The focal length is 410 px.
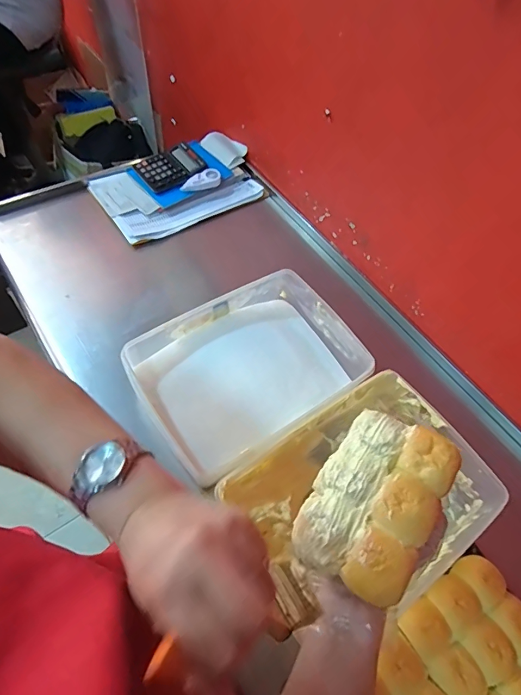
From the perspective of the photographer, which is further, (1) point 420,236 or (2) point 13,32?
(2) point 13,32

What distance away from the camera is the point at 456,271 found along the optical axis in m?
0.69

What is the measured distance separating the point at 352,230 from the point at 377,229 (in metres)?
0.06

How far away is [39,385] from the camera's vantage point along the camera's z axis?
30.5cm

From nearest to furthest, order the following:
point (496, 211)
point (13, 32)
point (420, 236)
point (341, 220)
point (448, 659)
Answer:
point (448, 659) → point (496, 211) → point (420, 236) → point (341, 220) → point (13, 32)

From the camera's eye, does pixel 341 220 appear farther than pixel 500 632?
Yes

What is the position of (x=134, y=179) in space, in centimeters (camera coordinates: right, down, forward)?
(-28.1, -37.3, 91.9)

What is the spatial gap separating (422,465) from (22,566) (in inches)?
12.56

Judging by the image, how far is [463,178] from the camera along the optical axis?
0.63 metres

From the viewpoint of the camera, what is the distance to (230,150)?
3.240ft

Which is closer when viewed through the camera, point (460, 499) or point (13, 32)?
point (460, 499)

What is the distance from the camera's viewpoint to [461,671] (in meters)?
0.48

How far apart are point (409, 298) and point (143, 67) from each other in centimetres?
102.4

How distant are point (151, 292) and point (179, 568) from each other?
2.172 feet

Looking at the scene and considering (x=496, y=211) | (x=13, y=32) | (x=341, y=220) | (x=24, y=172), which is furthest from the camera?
(x=24, y=172)

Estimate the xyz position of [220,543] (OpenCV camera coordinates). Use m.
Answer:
(-0.022, 0.107, 0.225)

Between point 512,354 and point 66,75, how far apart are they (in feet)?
6.20

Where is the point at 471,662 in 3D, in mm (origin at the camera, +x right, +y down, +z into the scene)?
(250, 374, 490)

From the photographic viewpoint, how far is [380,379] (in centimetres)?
64.1

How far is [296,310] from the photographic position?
775 mm

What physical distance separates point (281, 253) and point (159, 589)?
2.345ft

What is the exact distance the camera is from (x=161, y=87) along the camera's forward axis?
117.9cm

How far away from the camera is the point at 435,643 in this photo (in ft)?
1.64
